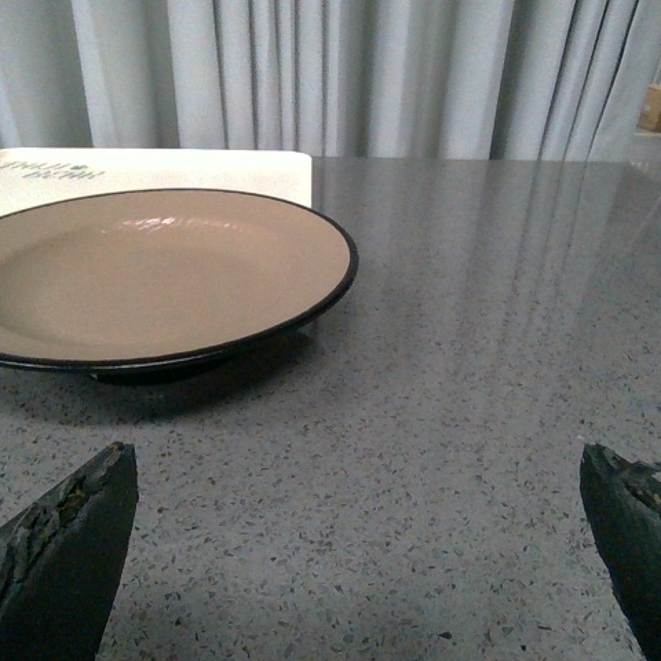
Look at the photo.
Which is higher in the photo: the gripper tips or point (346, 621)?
The gripper tips.

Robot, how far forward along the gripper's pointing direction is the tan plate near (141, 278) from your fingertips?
221 mm.

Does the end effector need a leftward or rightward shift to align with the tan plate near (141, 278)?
Left.

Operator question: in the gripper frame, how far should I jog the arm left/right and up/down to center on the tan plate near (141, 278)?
Left: 104 mm, down: 63 mm.

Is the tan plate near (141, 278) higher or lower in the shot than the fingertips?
Higher.

